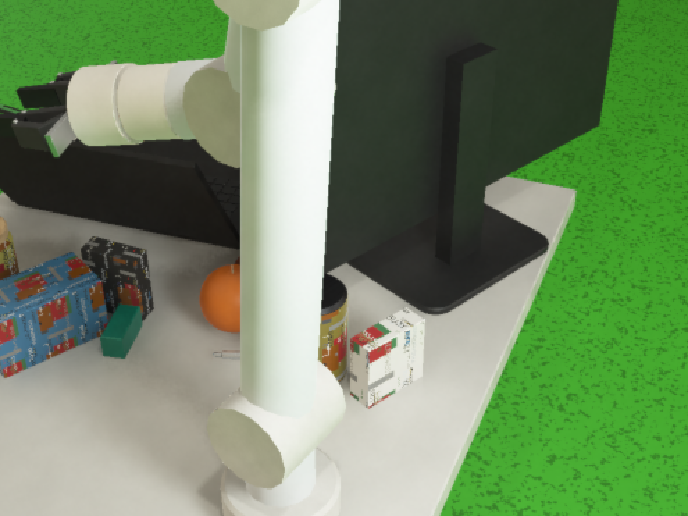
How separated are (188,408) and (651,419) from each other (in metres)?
1.21

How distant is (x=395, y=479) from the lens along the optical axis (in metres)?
1.07

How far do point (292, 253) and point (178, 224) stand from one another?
0.57 metres

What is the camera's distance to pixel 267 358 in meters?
0.89

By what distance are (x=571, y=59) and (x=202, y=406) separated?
0.63m

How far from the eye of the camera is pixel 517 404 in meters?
2.13

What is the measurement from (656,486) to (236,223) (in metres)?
0.99

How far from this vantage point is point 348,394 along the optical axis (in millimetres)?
1172

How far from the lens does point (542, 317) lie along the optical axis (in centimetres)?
234.6

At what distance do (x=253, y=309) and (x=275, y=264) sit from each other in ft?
0.18

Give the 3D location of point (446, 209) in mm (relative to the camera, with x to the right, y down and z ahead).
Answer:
(122, -58, 1304)

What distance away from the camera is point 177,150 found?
1.57m

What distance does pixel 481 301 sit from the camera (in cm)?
130.2

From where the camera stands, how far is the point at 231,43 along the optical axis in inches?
31.25

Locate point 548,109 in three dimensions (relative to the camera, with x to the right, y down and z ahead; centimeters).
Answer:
(25.8, -18.8, 138.8)

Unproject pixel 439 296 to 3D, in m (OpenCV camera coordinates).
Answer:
(0.113, 0.046, 1.292)

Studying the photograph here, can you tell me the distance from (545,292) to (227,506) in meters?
1.52

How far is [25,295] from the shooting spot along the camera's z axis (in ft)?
3.90
